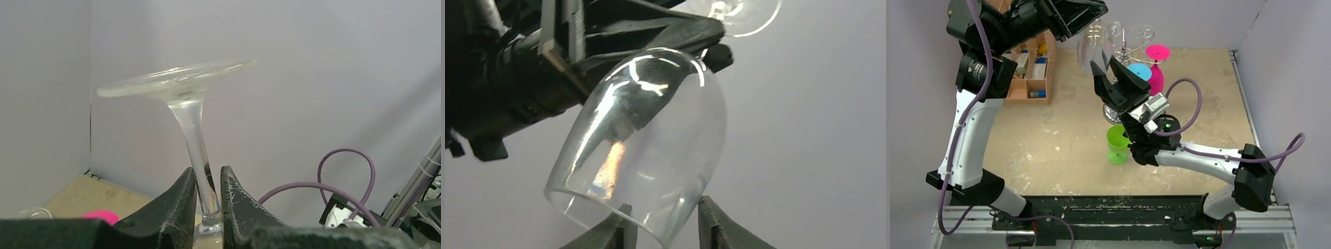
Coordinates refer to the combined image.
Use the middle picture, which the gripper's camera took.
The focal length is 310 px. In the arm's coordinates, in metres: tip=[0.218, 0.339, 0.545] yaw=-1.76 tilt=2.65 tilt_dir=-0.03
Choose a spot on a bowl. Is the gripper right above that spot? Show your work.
Bowl: at (648, 133)
Going straight down, the gripper lands at: (667, 201)
Offset right in the image ≈ -0.012 m
Offset up in the image ≈ -0.001 m
Image right, in the arm's axes = (cos(yaw), sin(yaw)) = (cos(-1.76), sin(-1.76)) = (-0.188, -0.982)
Image up, in the arm's axes = (-sin(yaw), cos(yaw)) = (0.982, -0.188)
Move = offset right * image right + offset up * image up = -0.012 * (-0.188, -0.982) + (-0.001) * (0.982, -0.188) = (0.001, 0.012) m
Goal = tip + move = (0.218, 0.339) + (0.001, 0.012) = (0.219, 0.351) m
Length of the move = sqrt(0.001^2 + 0.012^2) = 0.012 m
Lined up (within 0.02 m)? 0.012 < 0.02, so yes
